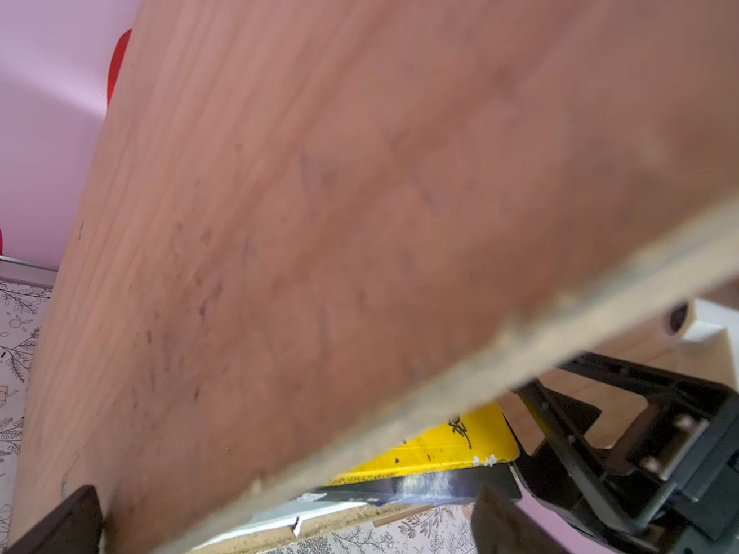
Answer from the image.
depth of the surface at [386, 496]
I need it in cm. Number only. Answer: 15.9
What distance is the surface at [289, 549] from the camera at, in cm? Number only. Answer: 38.4
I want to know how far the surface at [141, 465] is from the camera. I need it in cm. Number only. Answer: 7.8
